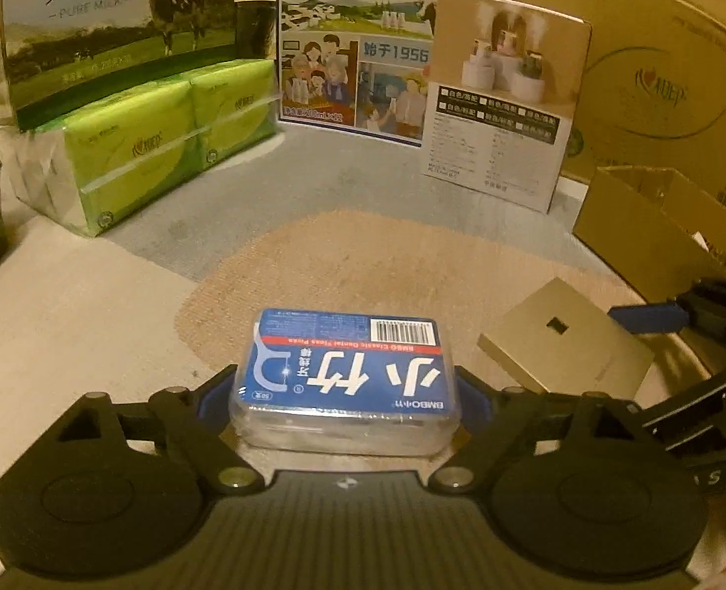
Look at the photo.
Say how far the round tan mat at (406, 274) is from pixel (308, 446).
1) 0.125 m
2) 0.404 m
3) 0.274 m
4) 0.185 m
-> 1
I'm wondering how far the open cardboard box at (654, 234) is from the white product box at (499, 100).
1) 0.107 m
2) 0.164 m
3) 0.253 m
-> 2
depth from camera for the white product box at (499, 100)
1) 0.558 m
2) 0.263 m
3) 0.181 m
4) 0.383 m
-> 2
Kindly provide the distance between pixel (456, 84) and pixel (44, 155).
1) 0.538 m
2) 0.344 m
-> 2
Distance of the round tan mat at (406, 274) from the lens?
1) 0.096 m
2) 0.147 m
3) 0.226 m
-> 3
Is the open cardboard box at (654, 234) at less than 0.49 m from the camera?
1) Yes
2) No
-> 1
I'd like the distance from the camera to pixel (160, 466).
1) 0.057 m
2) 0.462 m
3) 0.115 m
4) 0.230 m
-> 1
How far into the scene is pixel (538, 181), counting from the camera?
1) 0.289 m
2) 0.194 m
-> 1
